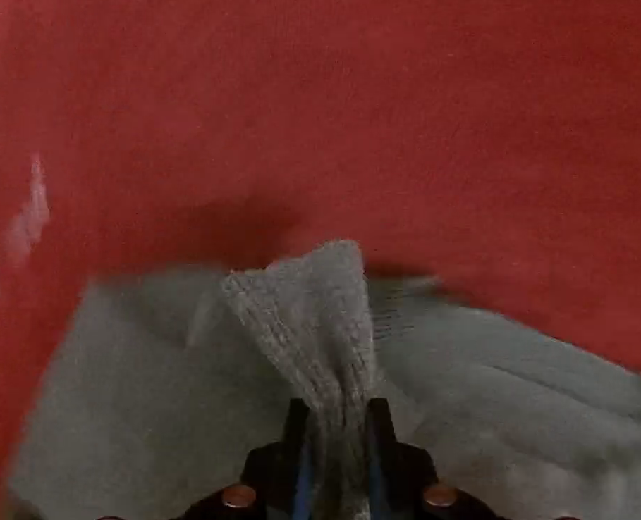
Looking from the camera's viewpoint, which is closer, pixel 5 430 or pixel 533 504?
pixel 533 504

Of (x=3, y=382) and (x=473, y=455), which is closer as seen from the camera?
(x=473, y=455)

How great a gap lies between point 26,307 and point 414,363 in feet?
0.825

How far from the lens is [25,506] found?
0.514 ft

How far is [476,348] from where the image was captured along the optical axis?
0.568ft

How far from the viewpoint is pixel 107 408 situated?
178mm

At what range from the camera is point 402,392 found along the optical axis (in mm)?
177

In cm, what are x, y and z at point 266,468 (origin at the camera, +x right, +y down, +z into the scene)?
(-1.2, 4.3, 8.3)

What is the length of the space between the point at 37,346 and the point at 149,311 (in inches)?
3.89

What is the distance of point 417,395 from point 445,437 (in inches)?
0.86

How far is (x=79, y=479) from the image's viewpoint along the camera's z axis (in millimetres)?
161

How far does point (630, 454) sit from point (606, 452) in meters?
0.012

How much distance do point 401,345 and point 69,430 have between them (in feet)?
0.541

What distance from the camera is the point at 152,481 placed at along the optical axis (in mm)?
158

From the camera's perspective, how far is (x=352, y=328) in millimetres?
130

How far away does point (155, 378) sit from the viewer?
0.184 metres

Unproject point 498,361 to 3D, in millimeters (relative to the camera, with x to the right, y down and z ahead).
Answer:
(76, 42, 170)

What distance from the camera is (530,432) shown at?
0.153m

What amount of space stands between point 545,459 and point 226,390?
0.453 ft

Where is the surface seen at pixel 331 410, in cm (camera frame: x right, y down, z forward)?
(0.3, 4.3, 11.9)
